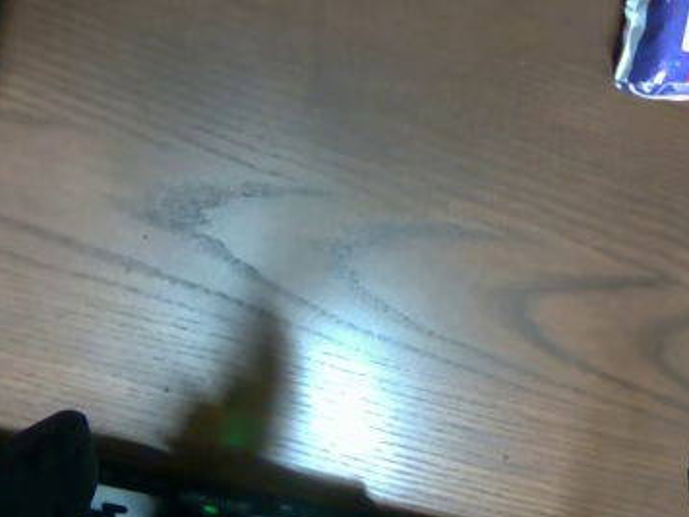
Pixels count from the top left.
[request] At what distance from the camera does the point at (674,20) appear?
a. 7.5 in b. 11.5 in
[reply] b
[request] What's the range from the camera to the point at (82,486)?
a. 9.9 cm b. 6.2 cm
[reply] a
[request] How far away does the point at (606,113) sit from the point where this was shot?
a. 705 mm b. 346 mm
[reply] b
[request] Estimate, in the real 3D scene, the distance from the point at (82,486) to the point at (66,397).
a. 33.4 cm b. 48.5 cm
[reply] a
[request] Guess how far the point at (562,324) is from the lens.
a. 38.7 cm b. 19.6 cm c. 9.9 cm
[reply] a
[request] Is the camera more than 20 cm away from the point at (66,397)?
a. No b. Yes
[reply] b
